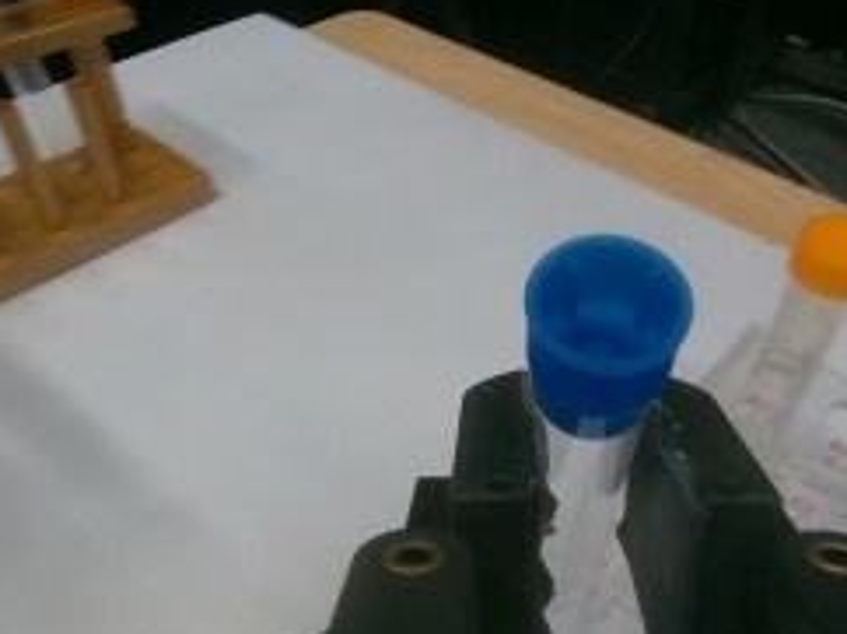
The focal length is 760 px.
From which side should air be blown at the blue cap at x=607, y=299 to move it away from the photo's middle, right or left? left
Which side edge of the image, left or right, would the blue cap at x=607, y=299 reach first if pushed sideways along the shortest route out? right
